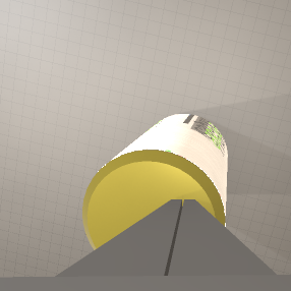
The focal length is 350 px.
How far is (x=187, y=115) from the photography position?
25.1cm

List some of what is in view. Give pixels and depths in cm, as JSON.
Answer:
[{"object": "can", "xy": [158, 176], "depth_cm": 15.0}]

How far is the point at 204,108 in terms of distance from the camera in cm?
25.9

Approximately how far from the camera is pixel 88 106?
281mm

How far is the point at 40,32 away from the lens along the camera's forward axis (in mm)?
277

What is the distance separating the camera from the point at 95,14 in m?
0.263

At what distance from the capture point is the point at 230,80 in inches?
9.84

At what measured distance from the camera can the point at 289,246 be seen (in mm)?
268

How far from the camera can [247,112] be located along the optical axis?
9.92 inches
